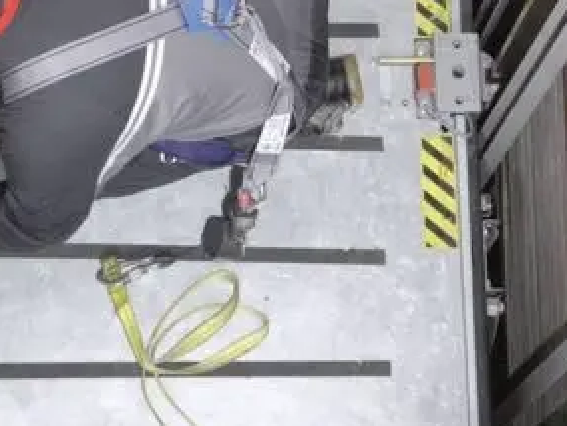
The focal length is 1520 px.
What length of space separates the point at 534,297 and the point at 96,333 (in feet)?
4.65

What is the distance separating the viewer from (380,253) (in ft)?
14.8

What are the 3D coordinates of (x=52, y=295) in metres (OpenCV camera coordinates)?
(-0.66, 0.24, 4.33)

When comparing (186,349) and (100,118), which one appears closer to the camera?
(100,118)

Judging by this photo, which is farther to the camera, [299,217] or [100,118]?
[299,217]

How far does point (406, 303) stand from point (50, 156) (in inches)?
59.8

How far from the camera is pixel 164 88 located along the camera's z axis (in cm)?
338

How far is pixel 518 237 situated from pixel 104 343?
4.81 ft

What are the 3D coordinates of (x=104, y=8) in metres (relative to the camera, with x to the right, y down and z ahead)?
(-0.39, -0.44, 3.26)

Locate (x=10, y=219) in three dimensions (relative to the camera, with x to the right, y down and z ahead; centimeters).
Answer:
(-65, 2, 359)

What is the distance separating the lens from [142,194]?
4.42 meters

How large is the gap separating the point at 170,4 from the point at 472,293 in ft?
5.23

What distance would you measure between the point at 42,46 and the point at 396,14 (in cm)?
173

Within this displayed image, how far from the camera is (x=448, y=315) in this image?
14.8 ft

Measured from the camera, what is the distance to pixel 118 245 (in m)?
4.40

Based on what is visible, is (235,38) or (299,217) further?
(299,217)

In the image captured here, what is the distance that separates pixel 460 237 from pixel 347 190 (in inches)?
14.3

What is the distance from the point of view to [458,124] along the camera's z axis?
4.63 metres

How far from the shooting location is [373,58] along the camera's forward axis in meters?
4.65

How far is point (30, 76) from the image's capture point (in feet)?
10.6

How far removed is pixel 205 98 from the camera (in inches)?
142
